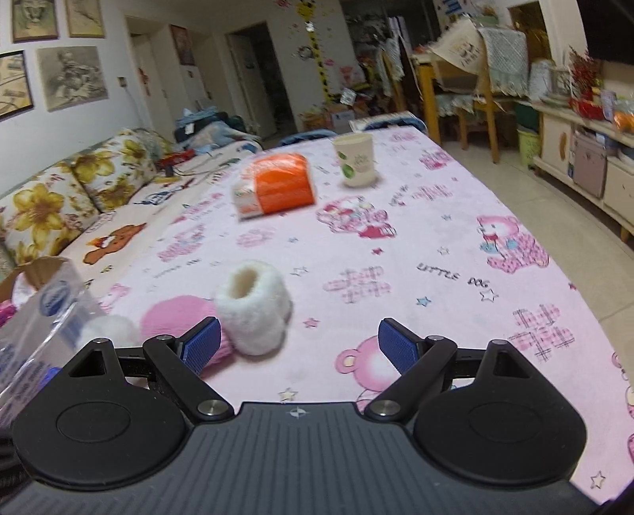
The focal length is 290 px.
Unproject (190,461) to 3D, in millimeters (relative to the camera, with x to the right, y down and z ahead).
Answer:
(-19, 36, 38)

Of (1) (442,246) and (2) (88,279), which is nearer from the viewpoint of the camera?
(1) (442,246)

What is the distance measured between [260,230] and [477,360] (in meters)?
0.360

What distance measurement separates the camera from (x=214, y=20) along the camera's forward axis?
3150 mm

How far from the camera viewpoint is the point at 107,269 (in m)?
0.707

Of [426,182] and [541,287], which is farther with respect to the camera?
[426,182]

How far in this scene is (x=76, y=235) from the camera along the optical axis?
3.208 ft

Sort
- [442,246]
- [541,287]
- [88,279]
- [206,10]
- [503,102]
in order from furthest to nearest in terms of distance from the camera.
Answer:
1. [206,10]
2. [503,102]
3. [88,279]
4. [442,246]
5. [541,287]

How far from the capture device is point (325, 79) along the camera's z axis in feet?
11.841

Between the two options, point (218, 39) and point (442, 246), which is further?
point (218, 39)

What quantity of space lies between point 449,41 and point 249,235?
1.797 meters

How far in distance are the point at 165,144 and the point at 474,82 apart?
2155 mm

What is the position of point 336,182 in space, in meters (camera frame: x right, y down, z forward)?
(0.064, -0.118, 0.507)

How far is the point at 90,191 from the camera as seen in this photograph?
3.750 ft

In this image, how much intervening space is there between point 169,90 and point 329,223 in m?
3.081

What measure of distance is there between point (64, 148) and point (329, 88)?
11.389 feet

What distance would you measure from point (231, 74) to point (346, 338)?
14.451 feet

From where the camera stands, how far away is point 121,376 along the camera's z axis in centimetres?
6.2

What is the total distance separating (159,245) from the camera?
473mm

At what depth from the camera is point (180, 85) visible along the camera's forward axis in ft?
8.393

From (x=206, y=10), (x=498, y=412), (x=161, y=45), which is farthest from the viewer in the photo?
(x=206, y=10)

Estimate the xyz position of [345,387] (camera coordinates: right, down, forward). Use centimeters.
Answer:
(2.9, 8.9, 17.5)

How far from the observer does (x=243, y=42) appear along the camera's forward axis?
376.8 cm
